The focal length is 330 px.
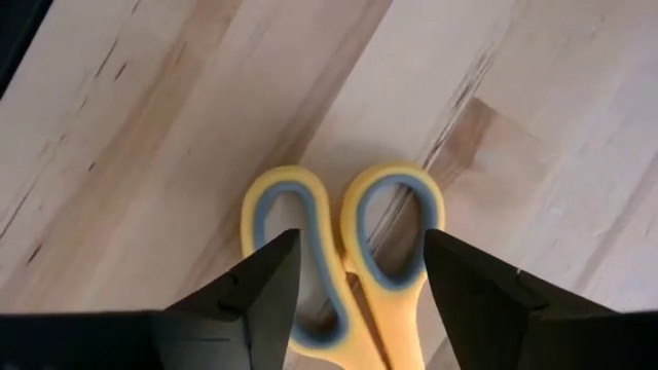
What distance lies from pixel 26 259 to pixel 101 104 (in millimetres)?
60

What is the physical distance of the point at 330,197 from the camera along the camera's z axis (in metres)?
0.12

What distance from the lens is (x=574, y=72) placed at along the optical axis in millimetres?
128

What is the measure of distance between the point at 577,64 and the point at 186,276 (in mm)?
168

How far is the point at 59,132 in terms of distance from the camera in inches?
4.38

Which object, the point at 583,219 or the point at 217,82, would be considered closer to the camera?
the point at 217,82

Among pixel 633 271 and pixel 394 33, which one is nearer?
pixel 394 33

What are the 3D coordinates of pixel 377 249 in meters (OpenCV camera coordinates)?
(0.016, 0.024, 0.127)

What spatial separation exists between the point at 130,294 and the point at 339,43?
0.12 meters

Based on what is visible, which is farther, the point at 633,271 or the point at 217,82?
the point at 633,271

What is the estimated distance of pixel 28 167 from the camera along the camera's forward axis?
0.366 ft

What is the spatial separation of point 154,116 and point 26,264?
0.224ft

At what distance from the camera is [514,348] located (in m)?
0.06

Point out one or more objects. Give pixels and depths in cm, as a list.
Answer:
- yellow-handled scissors [348,259]: 12.4 cm

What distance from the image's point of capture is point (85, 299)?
0.12 meters

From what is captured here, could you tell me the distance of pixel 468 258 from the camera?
0.266 feet

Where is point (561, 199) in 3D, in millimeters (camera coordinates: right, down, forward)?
(92, 5, 134)

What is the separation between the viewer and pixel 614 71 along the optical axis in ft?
0.43
